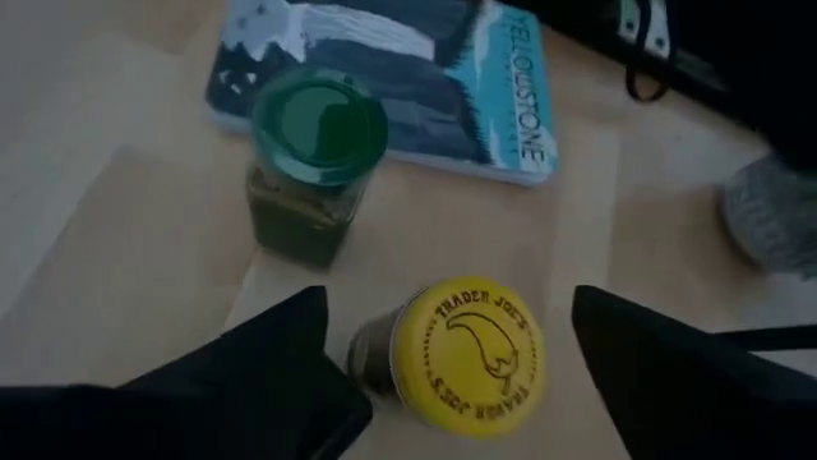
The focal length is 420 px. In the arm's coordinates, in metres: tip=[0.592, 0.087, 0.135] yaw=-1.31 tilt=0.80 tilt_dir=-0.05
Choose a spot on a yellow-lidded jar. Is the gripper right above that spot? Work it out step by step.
Yellow-lidded jar: at (466, 358)
Where the gripper would land: (430, 315)
Offset right in the picture ≈ 0.011 m
Offset up in the picture ≈ -0.012 m
Picture right, in the arm's axes = (cos(yaw), sin(yaw)) = (cos(-1.31), sin(-1.31)) = (0.258, -0.966)
Picture up, in the arm's axes = (-sin(yaw), cos(yaw)) = (0.966, 0.258)
Move = offset right × picture right + offset up × picture up = 0.011 × (0.258, -0.966) + (-0.012) × (0.966, 0.258) = (-0.009, -0.014) m
Target = tip + move = (0.592, 0.087) + (-0.009, -0.014) = (0.583, 0.073) m
Distance to move = √((-0.009)² + (-0.014)²) = 0.017 m
Lined up (within 0.02 m)? 0.017 < 0.02, so yes
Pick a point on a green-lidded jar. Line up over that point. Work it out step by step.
Green-lidded jar: at (317, 161)
Where the gripper would land: (430, 315)
Offset right in the picture ≈ -0.037 m
Offset up in the picture ≈ 0.046 m
Picture right, in the arm's axes = (cos(yaw), sin(yaw)) = (cos(-1.31), sin(-1.31)) = (0.258, -0.966)
Picture up, in the arm's axes = (-sin(yaw), cos(yaw)) = (0.966, 0.258)
Move = offset right × picture right + offset up × picture up = -0.037 × (0.258, -0.966) + 0.046 × (0.966, 0.258) = (0.035, 0.048) m
Target = tip + move = (0.592, 0.087) + (0.035, 0.048) = (0.627, 0.135) m
Distance to move = √(0.035² + 0.048²) = 0.059 m
Lined up before moving (within 0.02 m)? 0.059 ≥ 0.02, so no
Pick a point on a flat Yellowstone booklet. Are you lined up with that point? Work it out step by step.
Flat Yellowstone booklet: at (397, 70)
Where the gripper would land: (430, 315)
Offset right in the picture ≈ 0.012 m, ignoring height (the point only appears left of the landing spot because of the viewpoint)
Offset up in the picture ≈ 0.179 m
Picture right, in the arm's axes = (cos(yaw), sin(yaw)) = (cos(-1.31), sin(-1.31)) = (0.258, -0.966)
Picture up, in the arm's axes = (-sin(yaw), cos(yaw)) = (0.966, 0.258)
Move = offset right × picture right + offset up × picture up = 0.012 × (0.258, -0.966) + 0.179 × (0.966, 0.258) = (0.176, 0.035) m
Target = tip + move = (0.592, 0.087) + (0.176, 0.035) = (0.768, 0.122) m
Distance to move = √(0.176² + 0.035²) = 0.179 m
Lined up (within 0.02 m)? 0.179 ≥ 0.02, so no
